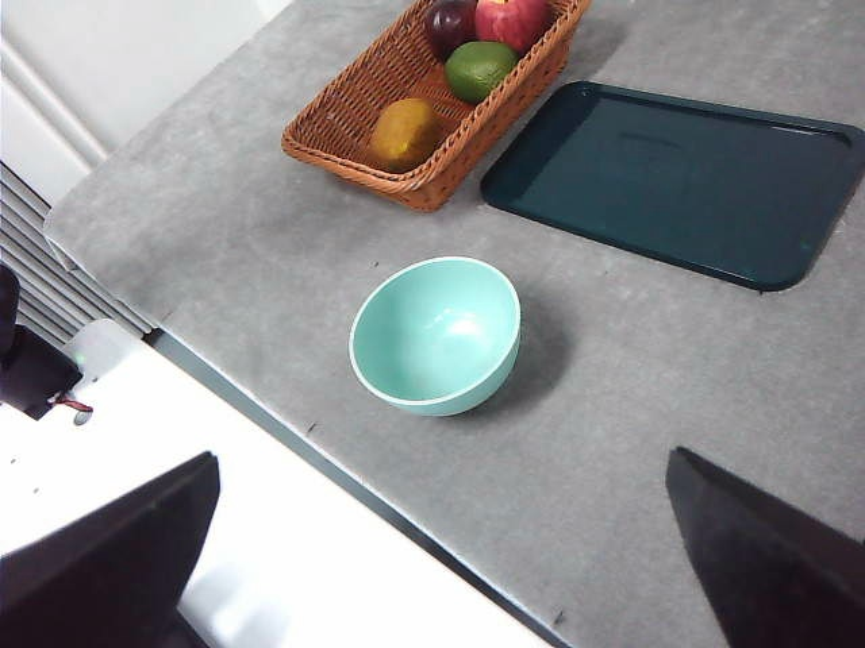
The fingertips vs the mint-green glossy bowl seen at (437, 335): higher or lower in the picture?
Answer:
lower
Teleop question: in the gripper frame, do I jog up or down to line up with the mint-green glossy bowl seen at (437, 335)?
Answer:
down
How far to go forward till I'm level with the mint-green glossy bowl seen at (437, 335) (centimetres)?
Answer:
32.6 centimetres
